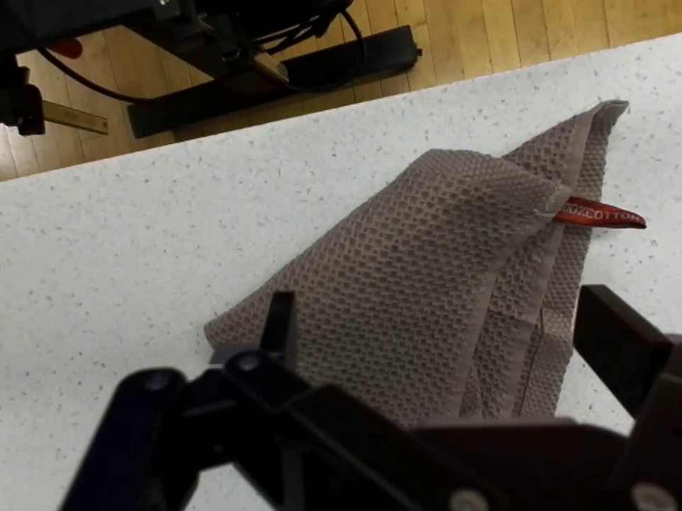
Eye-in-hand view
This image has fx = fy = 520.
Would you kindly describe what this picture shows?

A robot gripper is positioned over a crumpled grayish-brown textured cloth with a red tag on a white speckled surface, with a wooden floor and dark equipment visible beyond it.

Let me know the depth of the spot at pixel [17, 188]. No need to be exact.

About 308 mm.

Checking: how far is the spot at pixel [317, 323] from my camera right now? No need to be exact.

About 267 mm.

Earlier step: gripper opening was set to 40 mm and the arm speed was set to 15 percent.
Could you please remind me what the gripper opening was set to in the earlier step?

The gripper opening was set to 40 mm.

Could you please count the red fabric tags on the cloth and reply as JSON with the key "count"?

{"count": 1}

Does the camera see the brown waffle-weave towel at [412, 284] from a shorter distance than the spot at pixel [38, 228]? Return a boolean.

True

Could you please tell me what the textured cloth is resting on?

The cloth is resting on a white speckled tabletop.

Determine whether the spot at pixel [34, 314] or the spot at pixel [139, 44] is closer to the camera.

The spot at pixel [34, 314].

